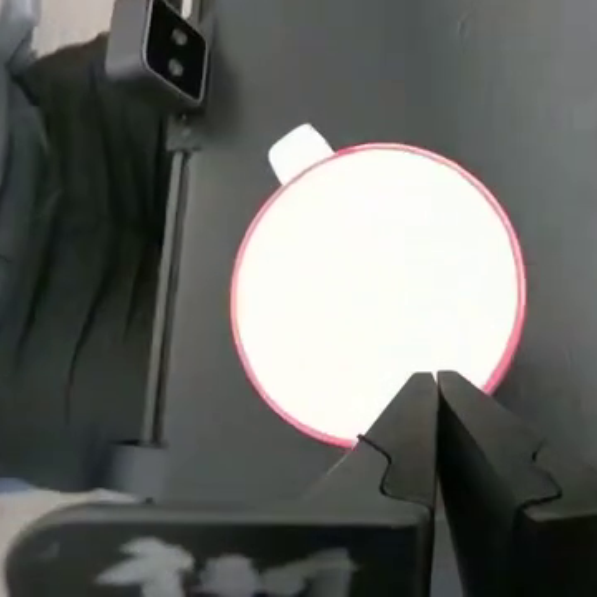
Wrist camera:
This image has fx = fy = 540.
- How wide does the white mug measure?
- 3.3 in
